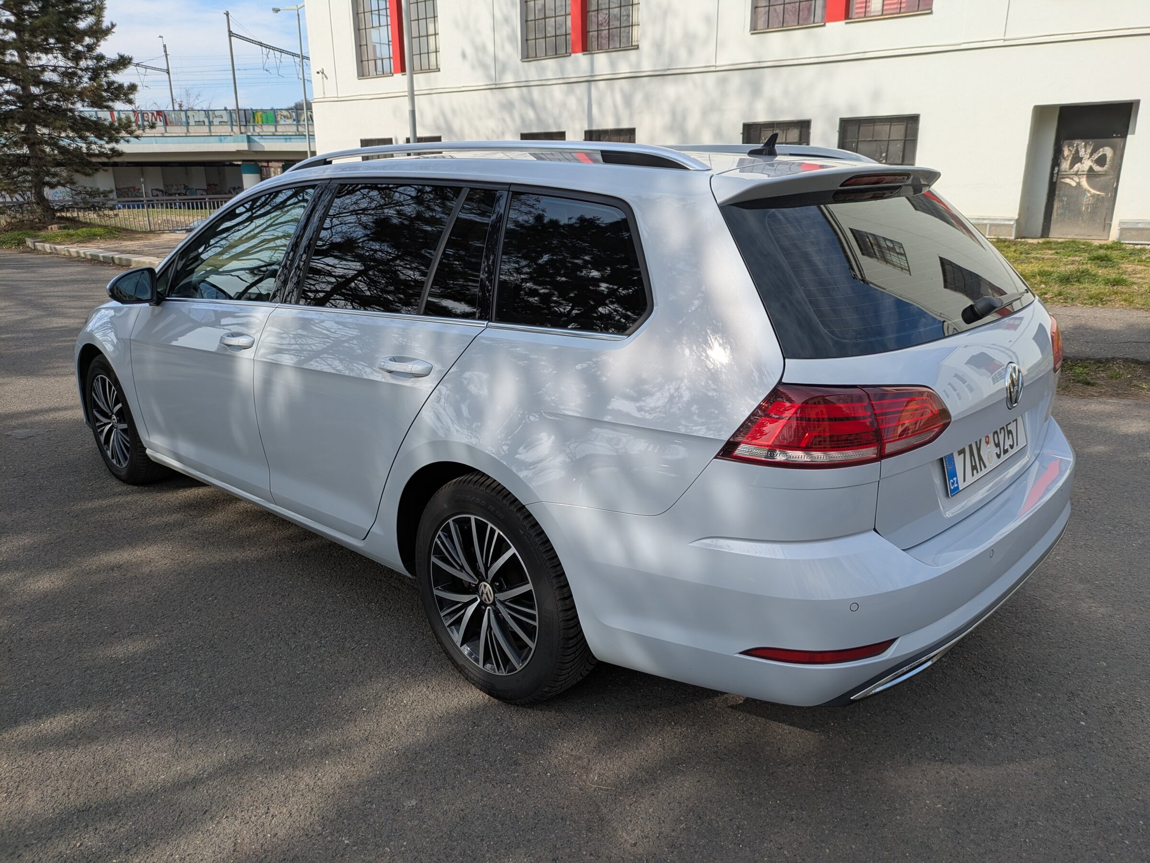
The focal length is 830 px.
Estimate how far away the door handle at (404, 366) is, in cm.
218.9
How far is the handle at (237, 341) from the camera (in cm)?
282.8
